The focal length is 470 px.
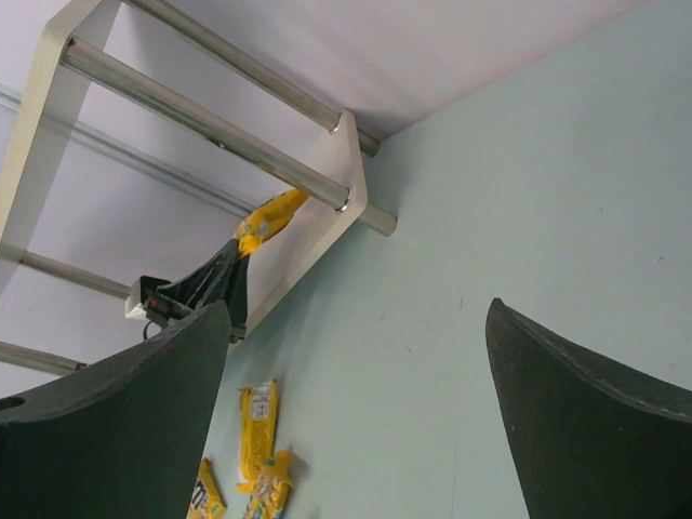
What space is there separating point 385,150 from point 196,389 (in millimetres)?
536

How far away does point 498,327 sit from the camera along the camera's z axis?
133 millimetres

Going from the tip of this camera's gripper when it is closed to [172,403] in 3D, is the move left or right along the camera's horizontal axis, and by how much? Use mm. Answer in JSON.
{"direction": "left", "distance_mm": 42}

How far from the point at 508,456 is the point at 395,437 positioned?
0.115 meters

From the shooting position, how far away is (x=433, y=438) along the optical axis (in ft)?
1.151

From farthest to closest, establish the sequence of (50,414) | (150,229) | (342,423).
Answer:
(150,229) → (342,423) → (50,414)

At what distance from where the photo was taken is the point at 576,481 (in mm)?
86

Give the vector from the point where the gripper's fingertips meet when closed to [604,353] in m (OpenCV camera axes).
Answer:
(0.149, 0.038, 0.119)

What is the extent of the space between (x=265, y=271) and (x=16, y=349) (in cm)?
35.5

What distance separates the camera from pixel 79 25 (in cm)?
36.5

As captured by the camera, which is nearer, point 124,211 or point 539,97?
point 539,97

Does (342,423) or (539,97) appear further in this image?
(342,423)

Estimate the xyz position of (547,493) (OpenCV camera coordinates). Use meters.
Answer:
(0.044, 0.051, 0.099)

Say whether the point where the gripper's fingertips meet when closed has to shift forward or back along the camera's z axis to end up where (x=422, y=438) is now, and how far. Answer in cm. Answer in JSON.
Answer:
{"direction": "forward", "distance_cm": 21.0}

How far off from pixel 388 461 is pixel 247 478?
230 mm

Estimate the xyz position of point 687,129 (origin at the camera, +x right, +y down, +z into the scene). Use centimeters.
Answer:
(21.1, -8.1, 27.9)

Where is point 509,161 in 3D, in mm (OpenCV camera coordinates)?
(144, -86, 404)

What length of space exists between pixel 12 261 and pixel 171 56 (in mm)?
344

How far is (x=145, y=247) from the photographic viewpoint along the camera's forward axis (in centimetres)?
91.3

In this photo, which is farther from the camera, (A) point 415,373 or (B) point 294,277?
(B) point 294,277

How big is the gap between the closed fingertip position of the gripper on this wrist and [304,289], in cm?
50.4

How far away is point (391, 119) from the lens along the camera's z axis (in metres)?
0.587

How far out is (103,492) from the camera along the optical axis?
0.076 m

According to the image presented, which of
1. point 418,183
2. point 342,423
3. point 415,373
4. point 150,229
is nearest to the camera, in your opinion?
point 415,373

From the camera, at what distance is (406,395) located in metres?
0.394

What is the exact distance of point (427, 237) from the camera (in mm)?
458

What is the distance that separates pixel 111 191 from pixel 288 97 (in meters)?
0.499
